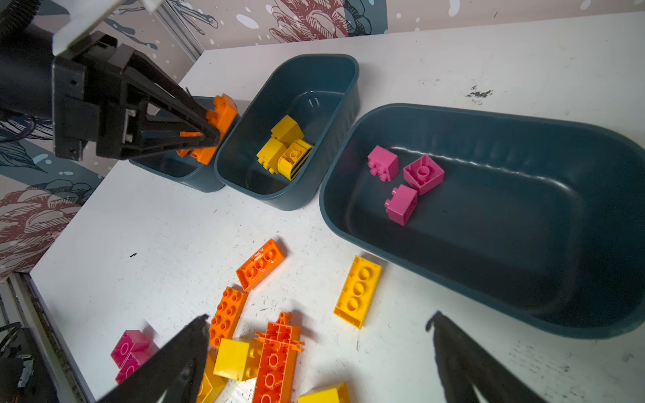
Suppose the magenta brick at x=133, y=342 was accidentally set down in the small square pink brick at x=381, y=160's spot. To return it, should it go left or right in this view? left
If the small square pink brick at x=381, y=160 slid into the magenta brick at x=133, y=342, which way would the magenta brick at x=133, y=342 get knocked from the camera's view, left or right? left
